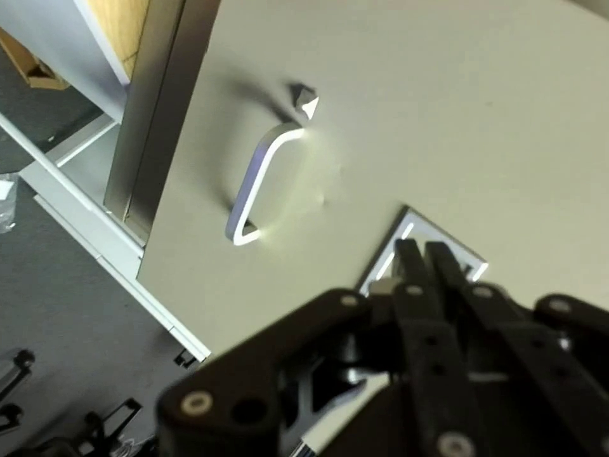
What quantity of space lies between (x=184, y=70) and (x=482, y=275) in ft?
1.033

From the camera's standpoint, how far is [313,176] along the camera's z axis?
325mm

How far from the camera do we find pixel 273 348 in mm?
100

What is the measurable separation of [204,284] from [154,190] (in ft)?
0.444

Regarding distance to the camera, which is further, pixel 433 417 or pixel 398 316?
pixel 398 316

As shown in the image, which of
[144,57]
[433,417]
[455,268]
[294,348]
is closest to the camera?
[433,417]

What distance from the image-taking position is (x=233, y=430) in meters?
0.085

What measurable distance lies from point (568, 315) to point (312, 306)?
0.064 meters

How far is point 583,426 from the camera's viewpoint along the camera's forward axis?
7.1 cm

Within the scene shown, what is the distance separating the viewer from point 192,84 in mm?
430

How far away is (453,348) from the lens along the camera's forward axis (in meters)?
0.094

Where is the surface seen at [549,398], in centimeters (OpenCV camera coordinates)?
(4.3, 3.0, 7.9)

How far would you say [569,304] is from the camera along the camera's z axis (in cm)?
11.6

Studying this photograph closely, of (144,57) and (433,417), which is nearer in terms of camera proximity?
(433,417)

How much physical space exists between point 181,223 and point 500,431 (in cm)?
36.2

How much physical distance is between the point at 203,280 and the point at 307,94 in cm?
19.8

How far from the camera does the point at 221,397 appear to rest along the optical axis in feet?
0.285

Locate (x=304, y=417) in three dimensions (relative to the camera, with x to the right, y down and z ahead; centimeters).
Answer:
(0.0, 4.3, 10.7)

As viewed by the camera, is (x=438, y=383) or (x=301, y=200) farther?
(x=301, y=200)

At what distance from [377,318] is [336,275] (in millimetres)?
220

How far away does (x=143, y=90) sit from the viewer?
464mm

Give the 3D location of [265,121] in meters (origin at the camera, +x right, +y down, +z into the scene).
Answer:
(-0.027, -0.076, 0.331)

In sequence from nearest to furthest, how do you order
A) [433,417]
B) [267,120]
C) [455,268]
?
1. [433,417]
2. [455,268]
3. [267,120]
